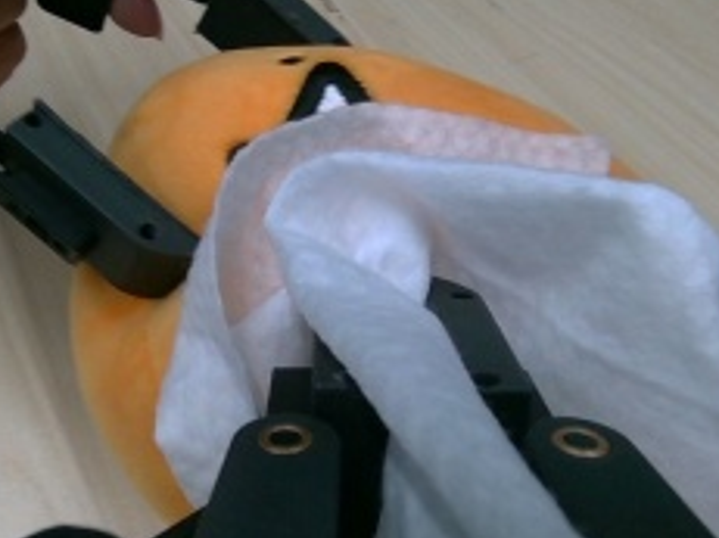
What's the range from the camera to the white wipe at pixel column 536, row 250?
around 0.112 m
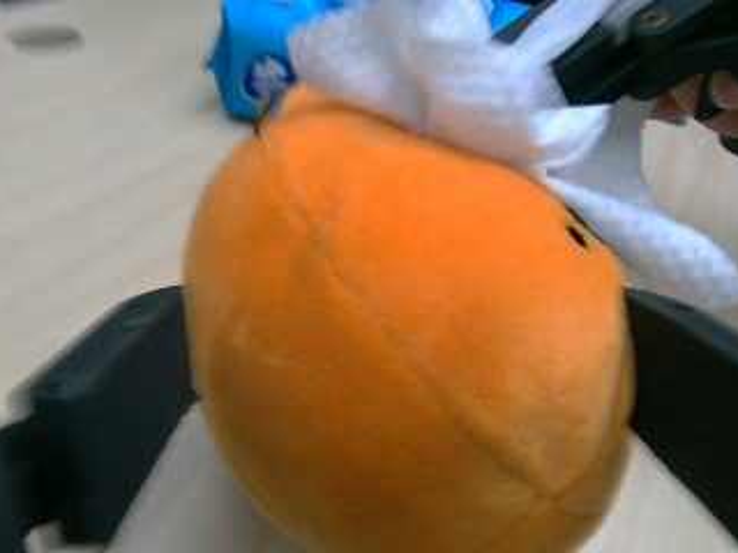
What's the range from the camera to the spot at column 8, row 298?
around 0.194 m
